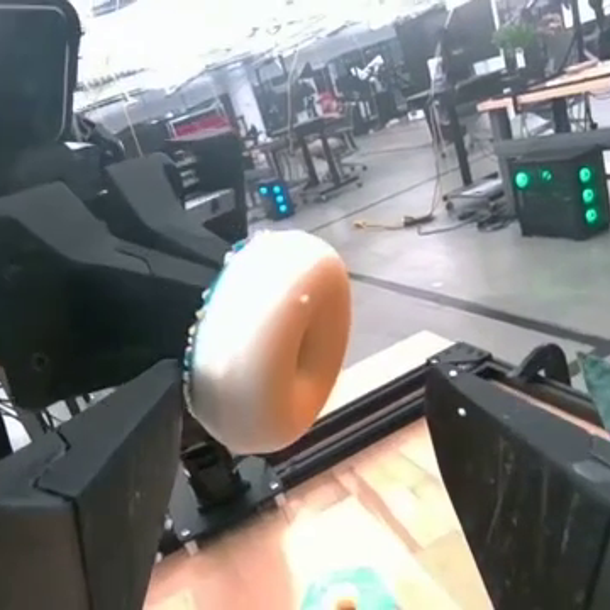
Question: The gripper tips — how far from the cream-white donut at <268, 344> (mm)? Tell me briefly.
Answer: The distance separating the cream-white donut at <268, 344> from the fingertips is 14 mm.

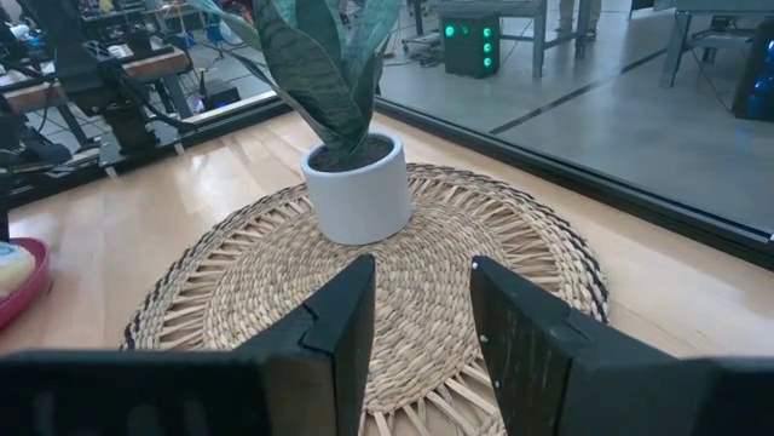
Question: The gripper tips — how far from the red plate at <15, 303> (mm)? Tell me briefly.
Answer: The distance separating the red plate at <15, 303> from the fingertips is 436 mm.

